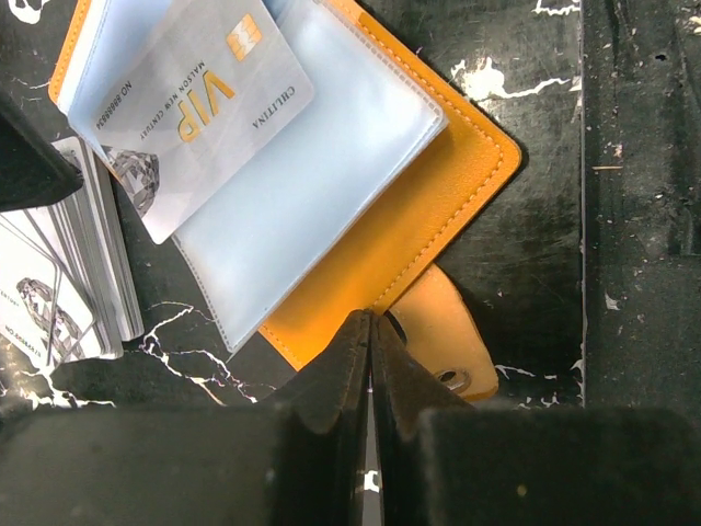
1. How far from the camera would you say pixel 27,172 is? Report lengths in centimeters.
14.1
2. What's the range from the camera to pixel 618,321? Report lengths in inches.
5.1
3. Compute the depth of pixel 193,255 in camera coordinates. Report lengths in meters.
0.164
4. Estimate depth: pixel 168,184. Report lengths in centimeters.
16.4
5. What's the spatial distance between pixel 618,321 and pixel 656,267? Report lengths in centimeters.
1.8
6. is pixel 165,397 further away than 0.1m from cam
yes
